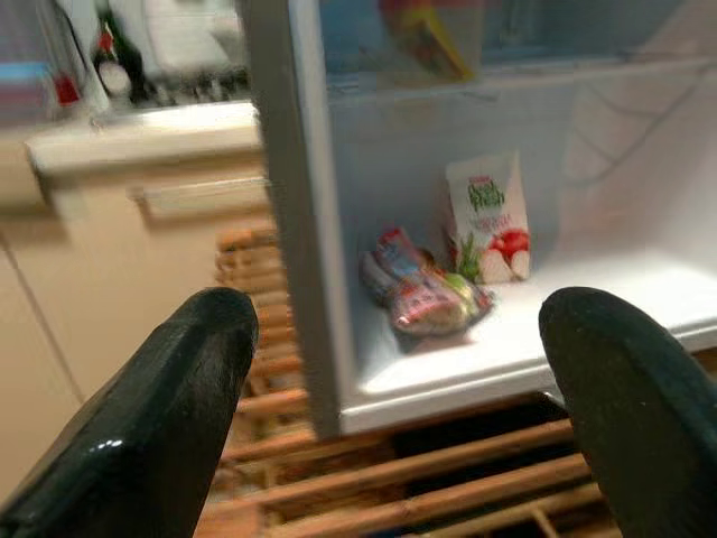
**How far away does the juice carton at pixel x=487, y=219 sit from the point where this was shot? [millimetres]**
416

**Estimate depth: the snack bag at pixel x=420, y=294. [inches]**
14.3

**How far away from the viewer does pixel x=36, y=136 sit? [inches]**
23.4

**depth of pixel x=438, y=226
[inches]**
17.9

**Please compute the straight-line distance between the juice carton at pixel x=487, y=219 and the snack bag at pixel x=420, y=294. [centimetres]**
10.7

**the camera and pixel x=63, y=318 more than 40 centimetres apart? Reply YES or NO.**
YES

